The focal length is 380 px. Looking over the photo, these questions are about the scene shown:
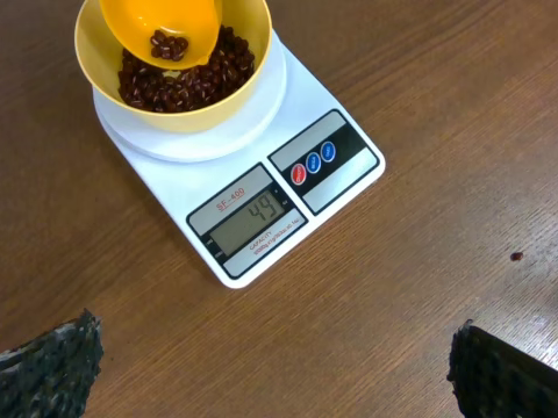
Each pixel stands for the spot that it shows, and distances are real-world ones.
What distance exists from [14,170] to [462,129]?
361 mm

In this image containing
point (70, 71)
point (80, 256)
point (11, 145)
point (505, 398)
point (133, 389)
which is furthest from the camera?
point (70, 71)

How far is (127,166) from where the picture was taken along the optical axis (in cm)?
29.4

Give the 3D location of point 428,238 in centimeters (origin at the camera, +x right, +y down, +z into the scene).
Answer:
(11.4, 2.3, 28.7)

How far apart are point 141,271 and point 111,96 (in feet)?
0.398

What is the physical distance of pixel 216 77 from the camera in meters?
0.261

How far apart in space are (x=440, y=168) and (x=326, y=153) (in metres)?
0.098

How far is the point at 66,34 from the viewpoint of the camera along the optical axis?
32.8 cm

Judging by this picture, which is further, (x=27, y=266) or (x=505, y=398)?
(x=27, y=266)

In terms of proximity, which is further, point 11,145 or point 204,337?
point 11,145

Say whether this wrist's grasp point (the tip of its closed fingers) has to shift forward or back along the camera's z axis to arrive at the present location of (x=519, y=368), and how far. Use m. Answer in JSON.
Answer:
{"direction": "back", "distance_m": 0.022}

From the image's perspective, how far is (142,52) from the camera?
225mm

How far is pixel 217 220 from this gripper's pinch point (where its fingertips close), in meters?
0.176

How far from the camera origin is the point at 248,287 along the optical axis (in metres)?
0.272

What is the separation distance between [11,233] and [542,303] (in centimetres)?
39.7

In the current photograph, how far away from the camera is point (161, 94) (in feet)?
0.844

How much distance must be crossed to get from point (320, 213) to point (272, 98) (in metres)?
0.091

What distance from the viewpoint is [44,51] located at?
12.67 inches

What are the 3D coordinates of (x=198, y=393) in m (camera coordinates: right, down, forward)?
(-0.054, 0.123, 0.251)

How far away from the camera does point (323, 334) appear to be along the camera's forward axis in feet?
0.868

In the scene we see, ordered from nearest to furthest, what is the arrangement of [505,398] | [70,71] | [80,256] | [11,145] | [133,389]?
1. [505,398]
2. [133,389]
3. [80,256]
4. [11,145]
5. [70,71]

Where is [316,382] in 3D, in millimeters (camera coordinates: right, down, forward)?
(26, 119, 256)

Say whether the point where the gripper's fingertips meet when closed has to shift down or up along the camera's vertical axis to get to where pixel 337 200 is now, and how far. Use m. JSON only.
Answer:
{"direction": "up", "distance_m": 0.040}

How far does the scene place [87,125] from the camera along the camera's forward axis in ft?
0.994

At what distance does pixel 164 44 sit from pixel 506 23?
0.315 m

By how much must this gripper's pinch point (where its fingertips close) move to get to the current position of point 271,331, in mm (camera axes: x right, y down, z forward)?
(-5, 52, 169)

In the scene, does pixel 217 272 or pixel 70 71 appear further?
pixel 70 71
